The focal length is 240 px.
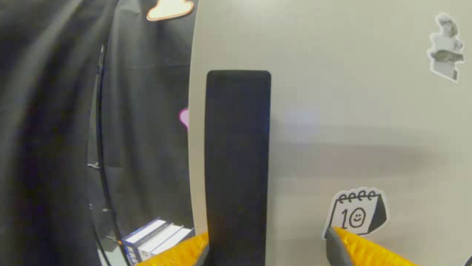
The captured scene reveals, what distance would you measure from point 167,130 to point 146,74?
0.719 ft

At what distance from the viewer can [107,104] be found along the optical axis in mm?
736

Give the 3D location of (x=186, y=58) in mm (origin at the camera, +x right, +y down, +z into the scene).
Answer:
(-153, -253, 679)

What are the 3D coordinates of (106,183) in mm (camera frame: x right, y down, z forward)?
(-465, 194, 749)

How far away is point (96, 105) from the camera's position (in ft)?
2.401

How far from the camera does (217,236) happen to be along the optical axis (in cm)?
11.0

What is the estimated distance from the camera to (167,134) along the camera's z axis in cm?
71.0

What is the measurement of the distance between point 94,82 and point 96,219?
1.775 feet

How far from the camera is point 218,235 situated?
0.109 metres

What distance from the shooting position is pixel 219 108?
0.103 metres

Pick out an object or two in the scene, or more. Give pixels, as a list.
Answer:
- dark upright handle (238, 180)
- cabinet door (391, 113)
- calendar sticker (356, 212)

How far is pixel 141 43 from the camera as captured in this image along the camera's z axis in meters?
0.713

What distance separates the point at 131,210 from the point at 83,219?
0.199 m

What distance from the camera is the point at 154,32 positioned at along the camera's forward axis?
70.1cm

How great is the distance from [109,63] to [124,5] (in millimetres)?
268
